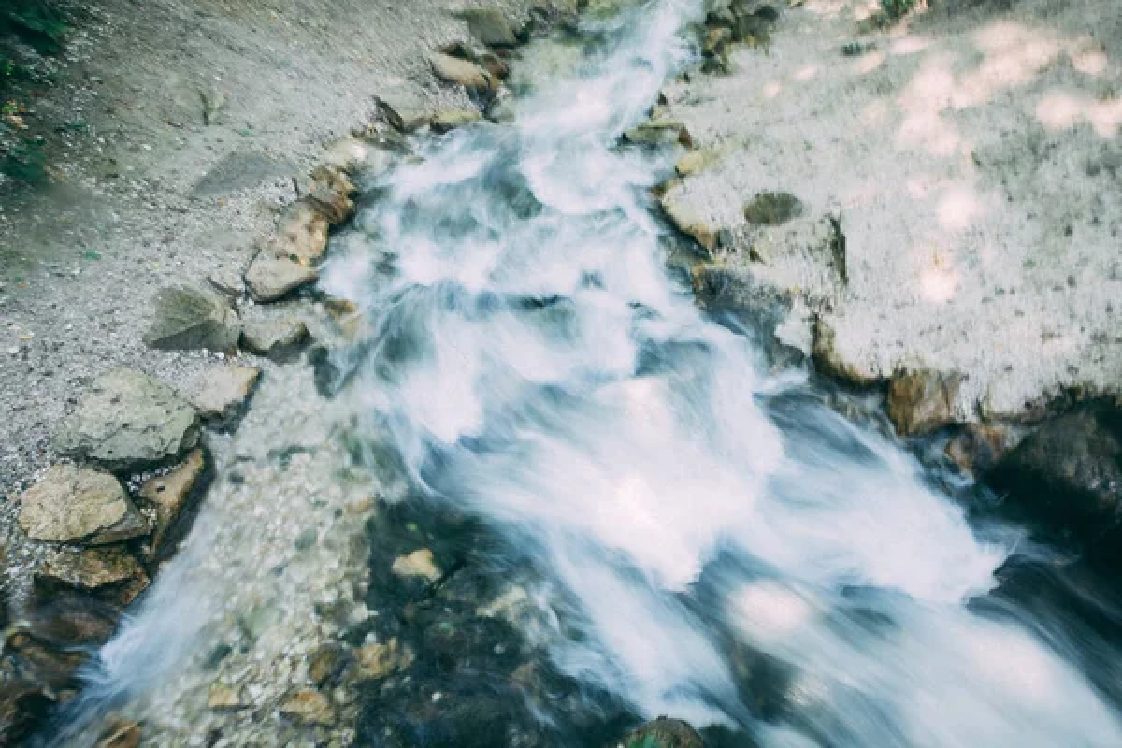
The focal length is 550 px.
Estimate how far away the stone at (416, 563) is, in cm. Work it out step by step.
Endpoints: (391, 569), (441, 569)
Real span ~ 33.3 cm
Apparent span = 441 - 391 = 50 px
Distance = focal length * real span / apparent span = 550 * 33.3 / 50 = 366.3 cm
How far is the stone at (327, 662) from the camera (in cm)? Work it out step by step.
Endpoints: (322, 645), (322, 686)
Real span ~ 23.3 cm
Apparent span = 686 - 645 = 41 px
Distance = focal length * real span / apparent span = 550 * 23.3 / 41 = 312.6 cm
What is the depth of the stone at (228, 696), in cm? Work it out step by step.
Endpoints: (207, 702), (244, 702)
Real span ~ 20.6 cm
Apparent span = 244 - 207 = 37 px
Distance = focal length * real span / apparent span = 550 * 20.6 / 37 = 306.2 cm
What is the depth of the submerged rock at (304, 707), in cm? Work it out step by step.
Endpoints: (280, 706), (335, 709)
Real span ~ 29.7 cm
Apparent span = sqrt((335 - 280)**2 + (709 - 706)**2) = 55 px
Distance = focal length * real span / apparent span = 550 * 29.7 / 55 = 297.0 cm
